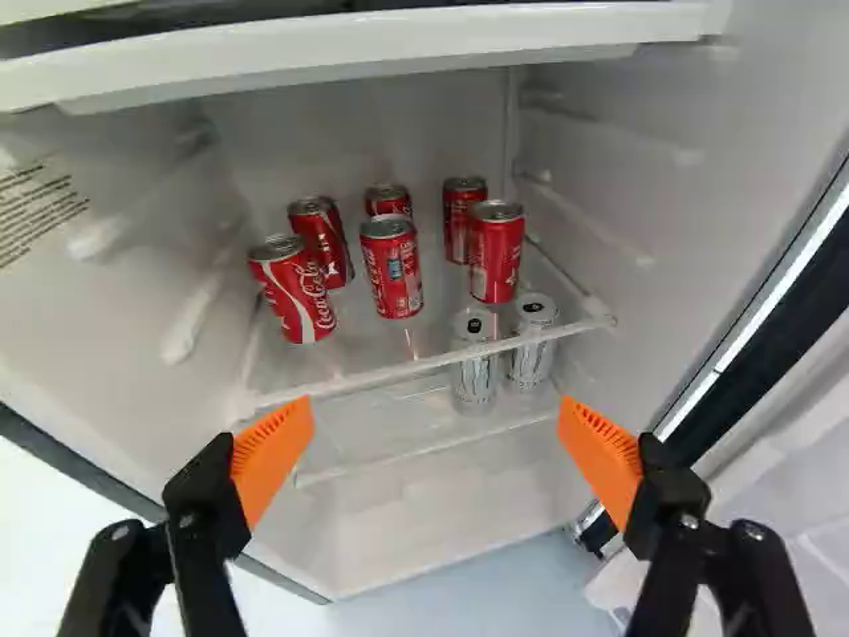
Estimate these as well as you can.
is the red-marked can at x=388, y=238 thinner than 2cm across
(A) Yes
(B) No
B
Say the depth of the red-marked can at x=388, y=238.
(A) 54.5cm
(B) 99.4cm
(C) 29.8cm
C
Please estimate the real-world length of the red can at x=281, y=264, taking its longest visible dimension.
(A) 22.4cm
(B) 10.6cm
B
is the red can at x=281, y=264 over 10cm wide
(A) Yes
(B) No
B
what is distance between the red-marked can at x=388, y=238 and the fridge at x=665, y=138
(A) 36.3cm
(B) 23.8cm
B
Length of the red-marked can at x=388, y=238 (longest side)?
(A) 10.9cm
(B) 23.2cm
A
